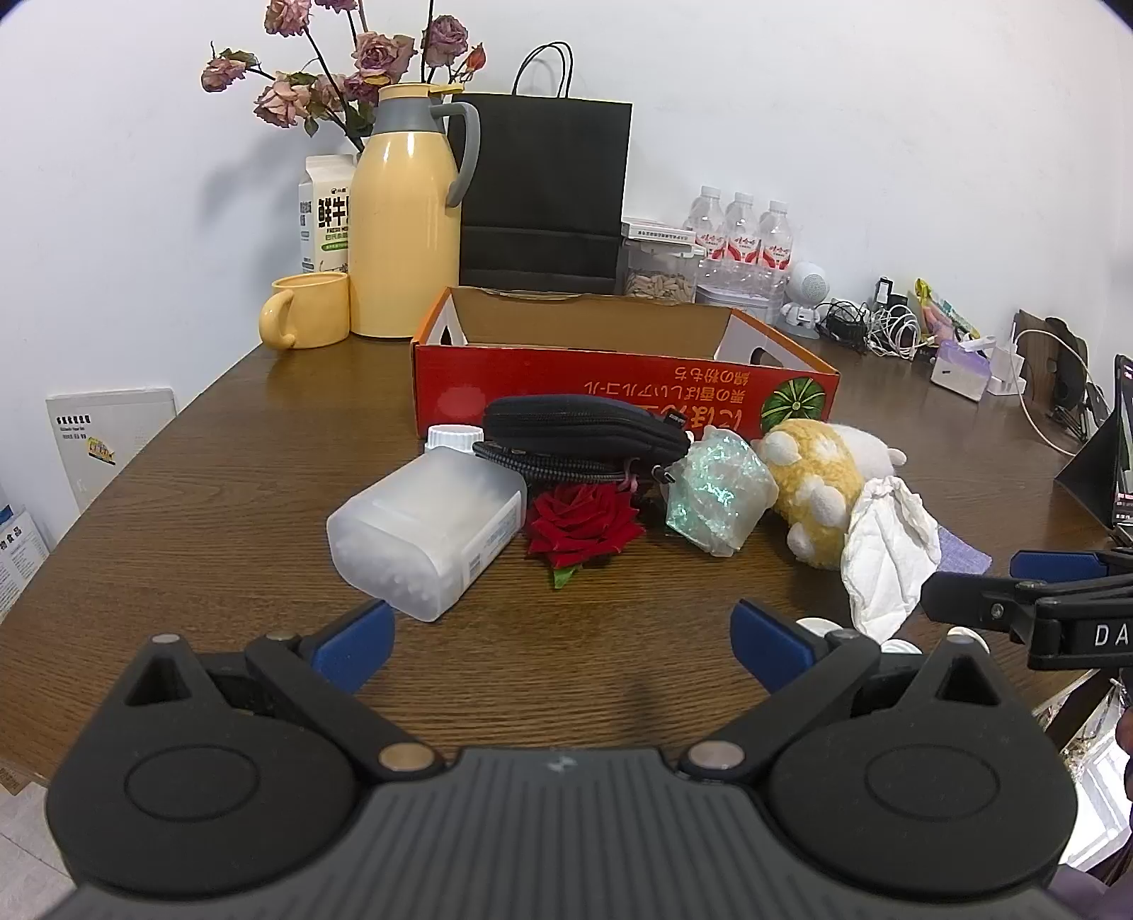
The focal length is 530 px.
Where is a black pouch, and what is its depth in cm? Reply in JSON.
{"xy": [560, 426], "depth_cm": 24.5}
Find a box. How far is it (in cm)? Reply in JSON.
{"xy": [717, 365], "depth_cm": 36.4}
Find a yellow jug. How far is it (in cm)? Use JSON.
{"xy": [407, 190], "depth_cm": 51.1}
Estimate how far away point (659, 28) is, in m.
0.621
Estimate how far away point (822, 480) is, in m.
0.270
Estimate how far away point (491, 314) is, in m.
0.551
